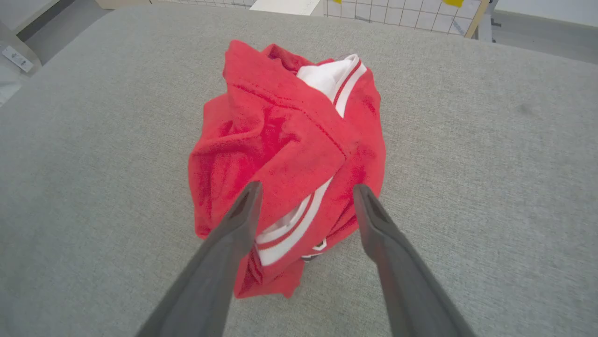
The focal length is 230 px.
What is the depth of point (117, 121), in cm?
25.1
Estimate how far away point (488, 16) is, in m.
0.71
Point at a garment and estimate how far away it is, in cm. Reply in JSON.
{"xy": [291, 131], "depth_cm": 12.2}
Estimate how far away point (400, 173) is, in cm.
18.4
